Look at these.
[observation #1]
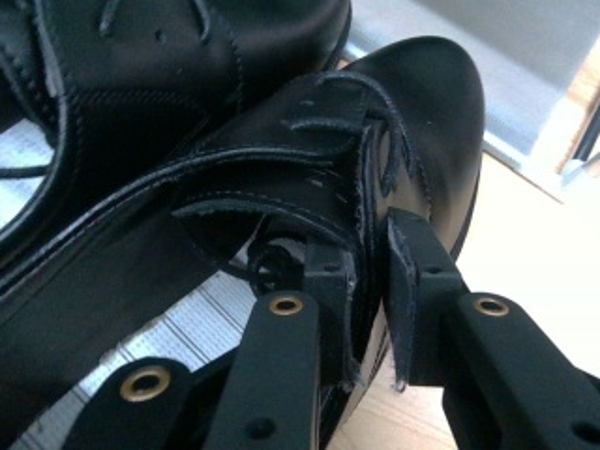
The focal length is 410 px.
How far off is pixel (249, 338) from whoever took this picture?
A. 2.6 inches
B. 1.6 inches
A
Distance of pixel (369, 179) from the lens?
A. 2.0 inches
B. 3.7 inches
B
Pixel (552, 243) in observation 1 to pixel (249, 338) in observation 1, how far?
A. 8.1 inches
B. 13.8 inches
A
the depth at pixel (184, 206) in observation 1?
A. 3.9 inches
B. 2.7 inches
A
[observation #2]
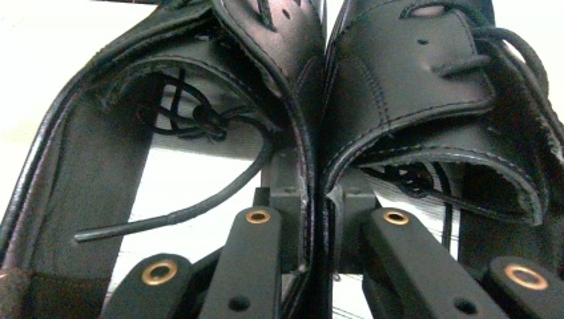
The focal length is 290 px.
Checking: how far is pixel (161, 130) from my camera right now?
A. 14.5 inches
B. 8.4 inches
B
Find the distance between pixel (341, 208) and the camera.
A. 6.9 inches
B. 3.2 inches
B
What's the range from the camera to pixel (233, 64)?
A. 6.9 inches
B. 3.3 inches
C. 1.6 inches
B
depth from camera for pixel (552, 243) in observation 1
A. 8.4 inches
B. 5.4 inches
A
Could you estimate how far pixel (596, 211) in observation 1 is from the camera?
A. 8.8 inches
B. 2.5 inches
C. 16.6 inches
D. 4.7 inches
A
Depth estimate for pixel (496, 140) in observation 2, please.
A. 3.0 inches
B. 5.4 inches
A
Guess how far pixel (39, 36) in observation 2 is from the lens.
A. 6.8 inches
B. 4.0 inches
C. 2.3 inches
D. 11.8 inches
D
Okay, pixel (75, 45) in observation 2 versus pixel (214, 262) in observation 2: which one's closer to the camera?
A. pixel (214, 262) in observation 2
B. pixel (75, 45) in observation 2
A
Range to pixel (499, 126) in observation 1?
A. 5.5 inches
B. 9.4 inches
B
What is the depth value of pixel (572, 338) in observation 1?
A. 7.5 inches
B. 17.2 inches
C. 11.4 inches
A
